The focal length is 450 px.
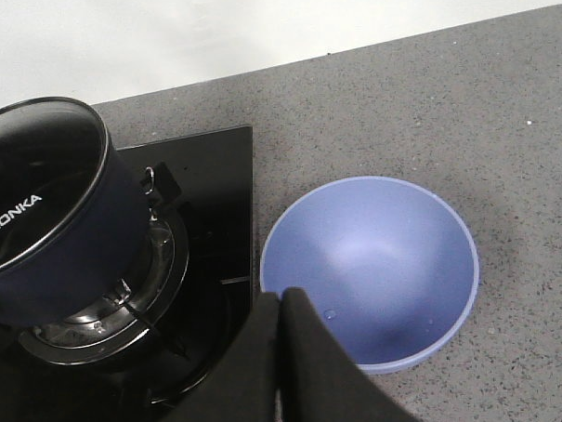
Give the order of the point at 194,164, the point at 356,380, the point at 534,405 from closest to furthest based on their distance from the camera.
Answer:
the point at 356,380 → the point at 534,405 → the point at 194,164

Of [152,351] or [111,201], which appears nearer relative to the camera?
[111,201]

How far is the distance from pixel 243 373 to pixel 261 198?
391 millimetres

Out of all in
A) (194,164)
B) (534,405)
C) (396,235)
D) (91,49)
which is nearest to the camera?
(534,405)

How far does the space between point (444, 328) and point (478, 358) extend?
0.07m

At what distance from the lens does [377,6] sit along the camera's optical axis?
1.776 feet

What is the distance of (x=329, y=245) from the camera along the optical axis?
1.311ft

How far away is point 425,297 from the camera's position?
351mm

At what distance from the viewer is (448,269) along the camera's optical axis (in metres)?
0.34

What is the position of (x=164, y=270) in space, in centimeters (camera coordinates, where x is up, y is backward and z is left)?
(-5.6, -42.6, 10.8)

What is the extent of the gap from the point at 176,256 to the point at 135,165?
14.9 cm

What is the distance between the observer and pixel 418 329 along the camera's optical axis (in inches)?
13.10

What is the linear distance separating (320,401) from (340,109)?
0.47 meters

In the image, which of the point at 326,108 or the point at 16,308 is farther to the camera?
the point at 326,108

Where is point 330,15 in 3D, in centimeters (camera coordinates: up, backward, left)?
(23.5, -54.5, -5.9)

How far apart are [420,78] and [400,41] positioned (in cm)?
7.1

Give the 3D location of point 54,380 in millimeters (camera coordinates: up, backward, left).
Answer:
(-144, -394, 192)

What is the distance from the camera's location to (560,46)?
1.618 feet

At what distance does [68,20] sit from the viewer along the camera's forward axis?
51.7 cm

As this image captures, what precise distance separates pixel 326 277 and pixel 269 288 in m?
0.07

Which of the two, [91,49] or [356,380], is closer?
[356,380]

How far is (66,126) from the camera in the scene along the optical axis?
35.7cm

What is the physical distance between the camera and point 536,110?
0.45 metres
